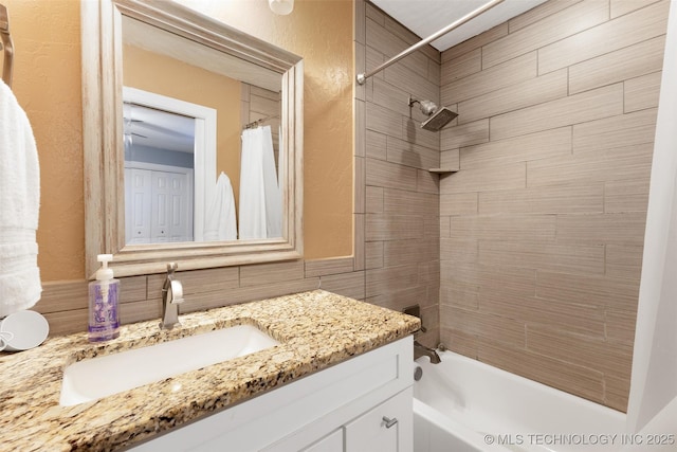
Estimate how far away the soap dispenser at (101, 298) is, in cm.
80.1
